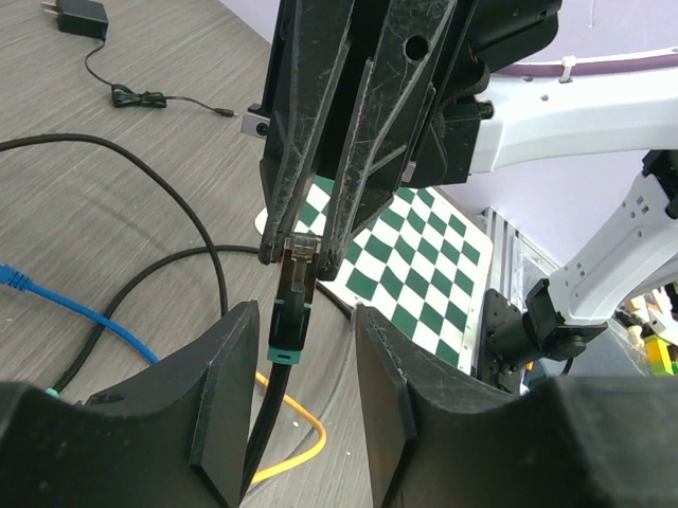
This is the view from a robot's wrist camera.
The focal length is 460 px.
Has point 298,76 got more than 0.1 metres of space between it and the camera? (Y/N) Y
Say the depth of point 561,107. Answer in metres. 0.29 metres
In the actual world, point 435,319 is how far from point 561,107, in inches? 15 inches
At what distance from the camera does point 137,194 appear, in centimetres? 45 centimetres
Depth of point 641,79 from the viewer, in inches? 12 inches
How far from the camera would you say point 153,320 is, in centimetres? 40 centimetres
